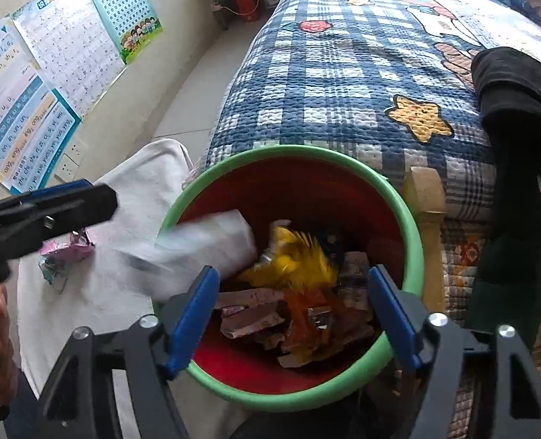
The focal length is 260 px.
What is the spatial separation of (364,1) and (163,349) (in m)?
0.909

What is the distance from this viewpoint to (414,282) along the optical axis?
142 mm

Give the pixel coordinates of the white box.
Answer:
(204, 250)

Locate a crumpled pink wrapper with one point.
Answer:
(66, 252)

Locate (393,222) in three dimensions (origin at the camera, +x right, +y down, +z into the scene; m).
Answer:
(0.102, 0.003, 0.197)

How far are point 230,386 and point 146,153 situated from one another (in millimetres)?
407

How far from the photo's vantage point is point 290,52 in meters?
0.404

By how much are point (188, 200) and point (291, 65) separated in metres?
0.295

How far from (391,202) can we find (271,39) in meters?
0.457

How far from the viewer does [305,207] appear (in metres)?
0.315

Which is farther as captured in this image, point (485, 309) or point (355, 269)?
point (355, 269)

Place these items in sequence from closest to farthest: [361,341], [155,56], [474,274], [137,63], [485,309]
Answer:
[485,309] < [474,274] < [361,341] < [137,63] < [155,56]

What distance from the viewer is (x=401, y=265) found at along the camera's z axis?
182 millimetres

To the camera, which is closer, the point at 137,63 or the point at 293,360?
the point at 293,360

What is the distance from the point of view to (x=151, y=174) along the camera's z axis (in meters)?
0.400

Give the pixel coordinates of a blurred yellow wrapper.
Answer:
(296,258)

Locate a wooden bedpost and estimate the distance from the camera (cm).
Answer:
[425, 200], 17.5 cm

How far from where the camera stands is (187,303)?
0.090 metres

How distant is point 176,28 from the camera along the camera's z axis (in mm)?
1194

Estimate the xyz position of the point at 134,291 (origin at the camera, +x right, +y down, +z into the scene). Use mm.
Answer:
(-190, 101, 311)

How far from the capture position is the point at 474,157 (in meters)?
0.254
